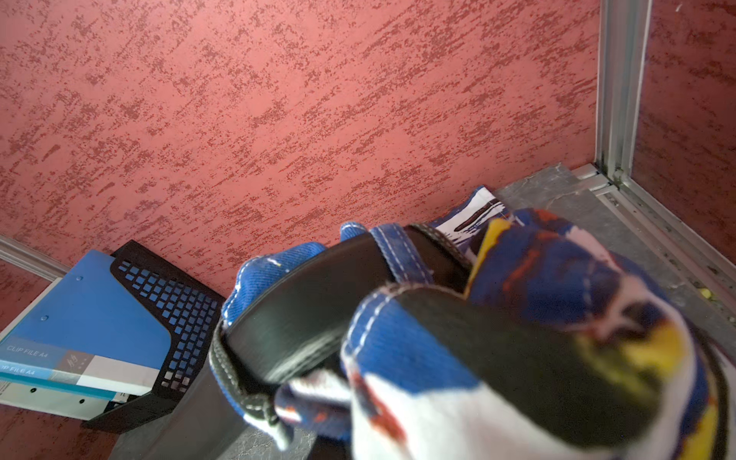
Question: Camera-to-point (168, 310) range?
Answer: 0.612 m

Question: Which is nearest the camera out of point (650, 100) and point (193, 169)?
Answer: point (650, 100)

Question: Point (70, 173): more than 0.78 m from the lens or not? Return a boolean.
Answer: false

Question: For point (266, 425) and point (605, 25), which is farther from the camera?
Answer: point (605, 25)

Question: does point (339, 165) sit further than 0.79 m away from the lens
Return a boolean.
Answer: false

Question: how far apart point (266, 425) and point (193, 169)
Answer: 0.521 m

